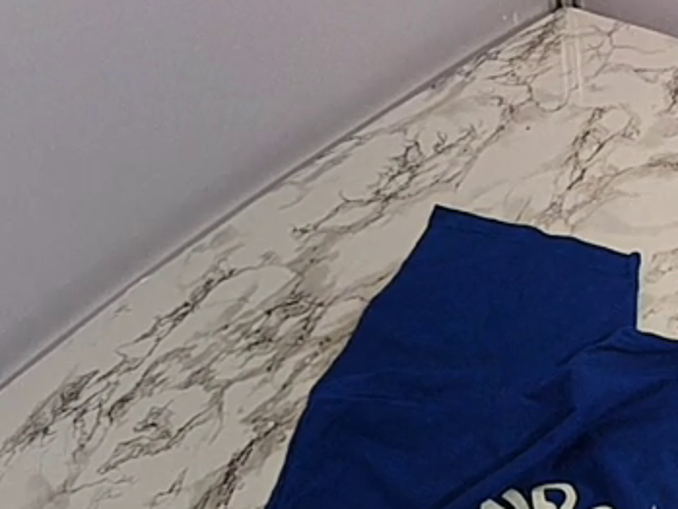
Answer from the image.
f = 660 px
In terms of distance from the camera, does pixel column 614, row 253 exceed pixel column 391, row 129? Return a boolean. false
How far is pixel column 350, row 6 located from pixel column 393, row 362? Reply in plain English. approx 37.5 cm
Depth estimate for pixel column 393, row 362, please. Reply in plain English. I'd say 42.1 cm.
